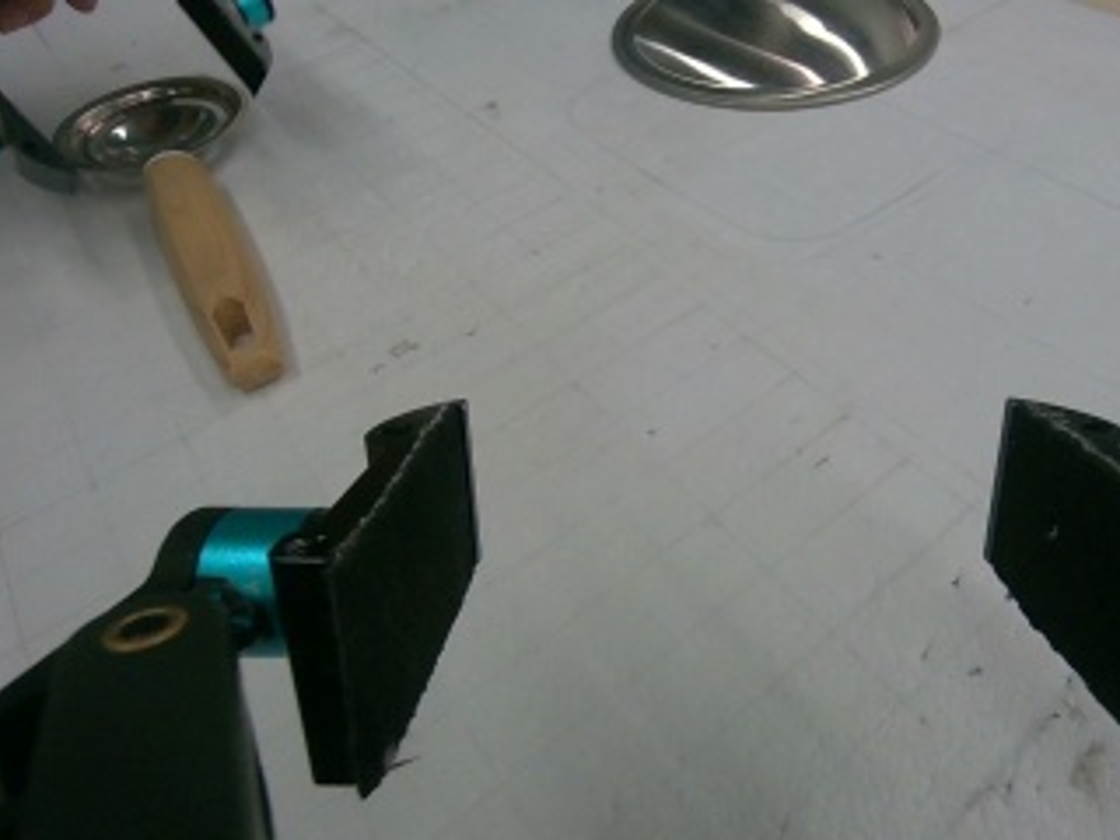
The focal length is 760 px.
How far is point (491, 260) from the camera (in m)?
0.255
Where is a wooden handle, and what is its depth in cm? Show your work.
Location: (218, 271)
Endpoints: (181, 284), (254, 251)
Span in pixels = √((254 - 181)² + (284 - 251)²) = 80 px
True span ≈ 2.4 cm
Depth = focal length · true span / span in pixels = 760 · 2.4 / 80 = 22.8 cm
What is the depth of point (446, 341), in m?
0.231
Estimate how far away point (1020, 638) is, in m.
0.159
